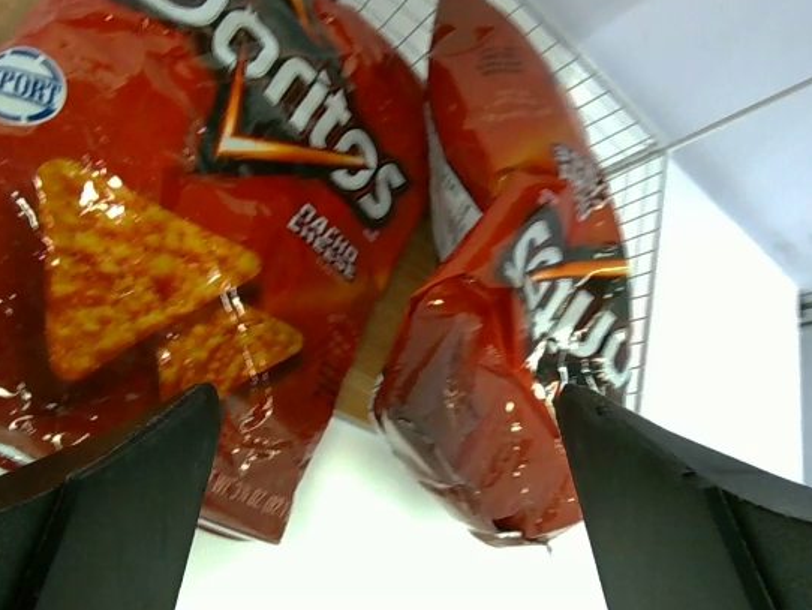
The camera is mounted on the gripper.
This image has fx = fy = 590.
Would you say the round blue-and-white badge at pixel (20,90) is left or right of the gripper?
Left

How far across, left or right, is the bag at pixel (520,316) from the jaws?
4.1cm right

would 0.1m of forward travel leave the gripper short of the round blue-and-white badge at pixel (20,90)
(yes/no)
No

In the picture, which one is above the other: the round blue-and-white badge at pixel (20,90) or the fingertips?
The round blue-and-white badge at pixel (20,90)

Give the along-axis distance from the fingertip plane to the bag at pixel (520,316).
4.6cm

